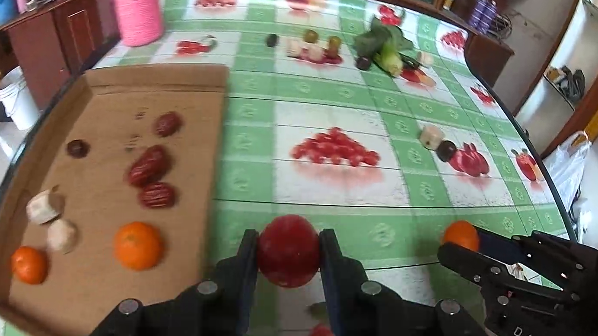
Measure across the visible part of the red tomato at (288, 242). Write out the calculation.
True span ≈ 3.2 cm
Endpoints: (288, 214), (288, 287)
Span in the image = 287 − 214 = 73 px
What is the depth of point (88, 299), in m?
0.140
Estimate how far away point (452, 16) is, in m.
1.102
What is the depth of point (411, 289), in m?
0.186
